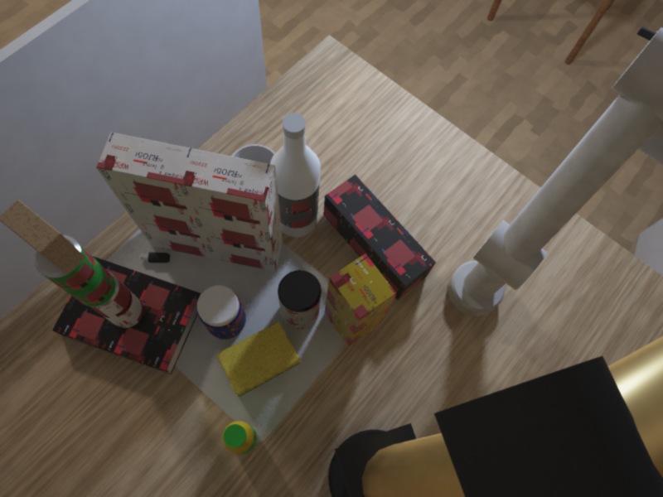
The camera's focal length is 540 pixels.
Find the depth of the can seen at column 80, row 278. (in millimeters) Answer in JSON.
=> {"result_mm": 651}
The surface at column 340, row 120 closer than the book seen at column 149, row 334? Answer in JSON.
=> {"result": false}
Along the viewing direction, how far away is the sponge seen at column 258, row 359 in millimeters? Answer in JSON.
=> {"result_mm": 865}
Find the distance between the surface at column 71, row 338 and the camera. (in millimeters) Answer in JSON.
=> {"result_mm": 877}
